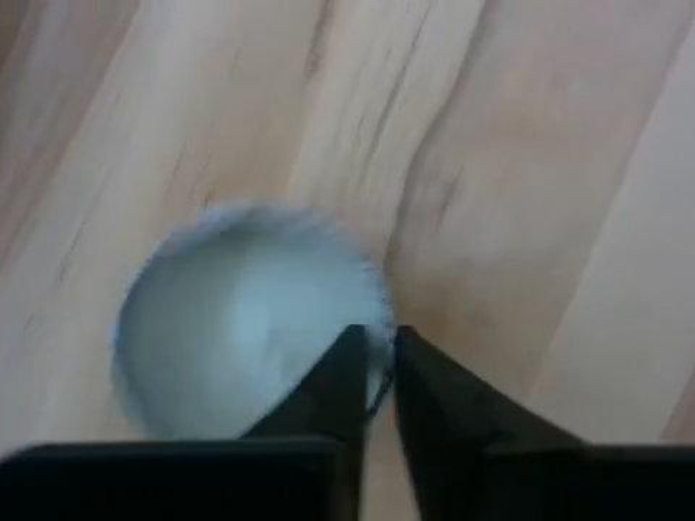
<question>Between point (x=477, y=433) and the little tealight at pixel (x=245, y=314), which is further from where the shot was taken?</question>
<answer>the little tealight at pixel (x=245, y=314)</answer>
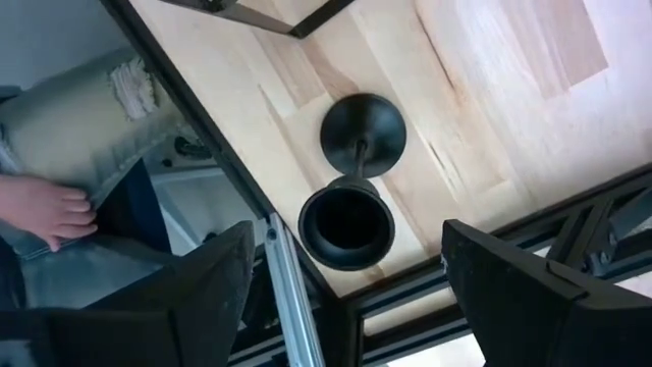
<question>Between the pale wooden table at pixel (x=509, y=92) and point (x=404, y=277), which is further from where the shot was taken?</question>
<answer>point (x=404, y=277)</answer>
